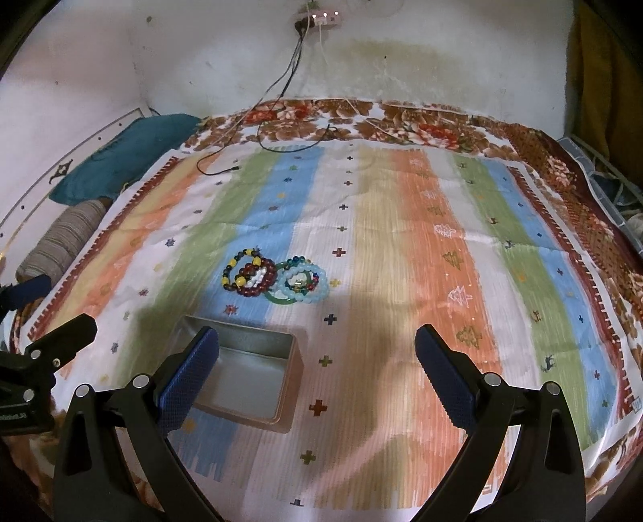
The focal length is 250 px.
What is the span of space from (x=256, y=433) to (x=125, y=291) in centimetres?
34.9

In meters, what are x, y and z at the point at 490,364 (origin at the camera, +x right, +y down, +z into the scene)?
(0.215, 0.130, 0.240)

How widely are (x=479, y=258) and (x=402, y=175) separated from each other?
285 millimetres

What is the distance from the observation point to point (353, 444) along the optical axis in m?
0.199

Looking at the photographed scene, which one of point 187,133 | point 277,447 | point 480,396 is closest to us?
point 480,396

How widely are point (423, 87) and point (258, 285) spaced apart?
950mm

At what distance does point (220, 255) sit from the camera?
40.5cm

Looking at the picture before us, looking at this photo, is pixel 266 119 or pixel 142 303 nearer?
pixel 142 303

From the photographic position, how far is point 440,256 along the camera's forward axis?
367mm

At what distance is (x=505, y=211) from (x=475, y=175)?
0.154m

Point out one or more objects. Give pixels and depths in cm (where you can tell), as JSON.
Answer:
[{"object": "smooth green bangle", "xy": [281, 300]}, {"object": "thin woven cloth", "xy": [401, 249], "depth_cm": 38.1}]

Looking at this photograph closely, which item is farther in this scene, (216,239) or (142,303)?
(216,239)

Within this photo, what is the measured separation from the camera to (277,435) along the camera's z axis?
0.689 feet

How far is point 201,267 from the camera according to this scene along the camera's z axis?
1.264ft

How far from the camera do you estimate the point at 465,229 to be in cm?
40.9

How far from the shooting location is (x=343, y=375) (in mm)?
258

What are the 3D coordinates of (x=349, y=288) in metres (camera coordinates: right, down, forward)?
(0.039, 0.037, 0.339)

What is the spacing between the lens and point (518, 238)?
389 millimetres
